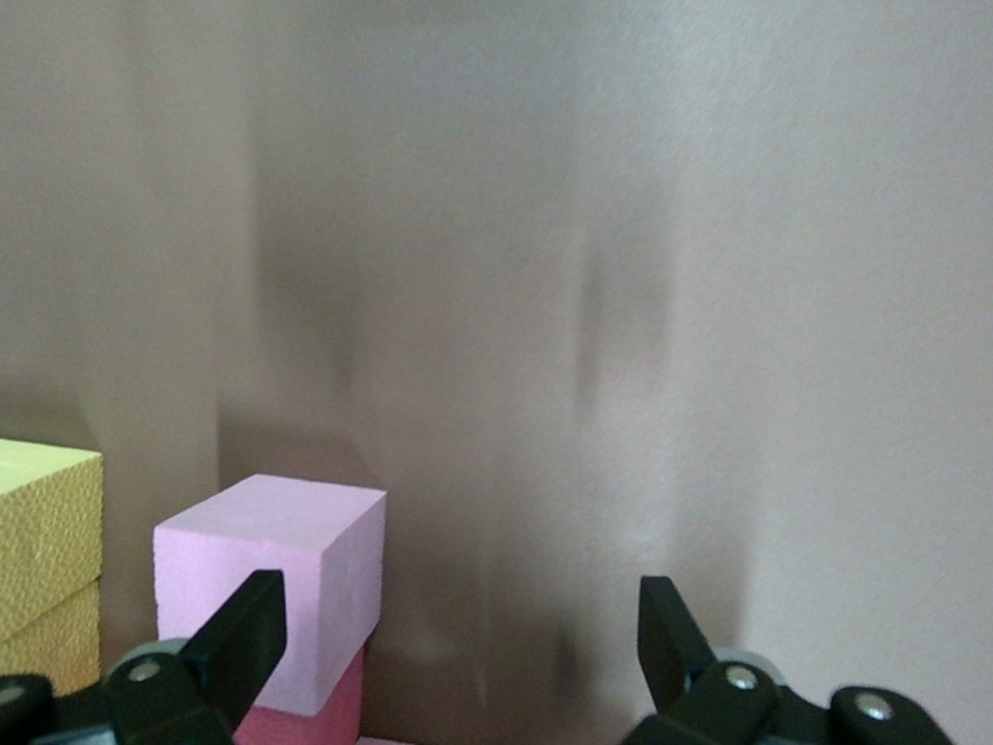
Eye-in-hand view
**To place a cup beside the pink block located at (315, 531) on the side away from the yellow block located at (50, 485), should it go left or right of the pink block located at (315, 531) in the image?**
right

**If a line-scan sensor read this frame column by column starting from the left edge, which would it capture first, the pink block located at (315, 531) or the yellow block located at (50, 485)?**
the yellow block

